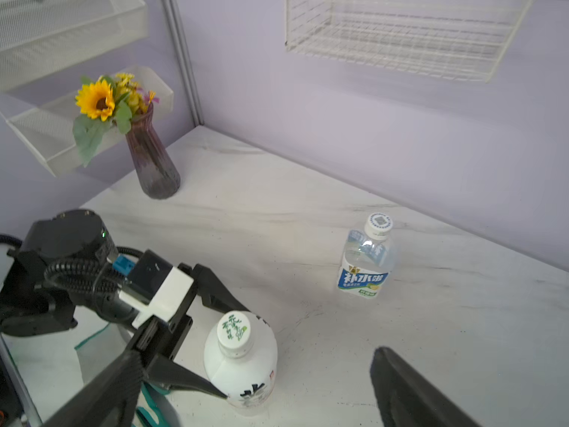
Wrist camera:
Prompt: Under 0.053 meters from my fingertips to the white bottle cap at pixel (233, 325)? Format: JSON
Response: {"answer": false}

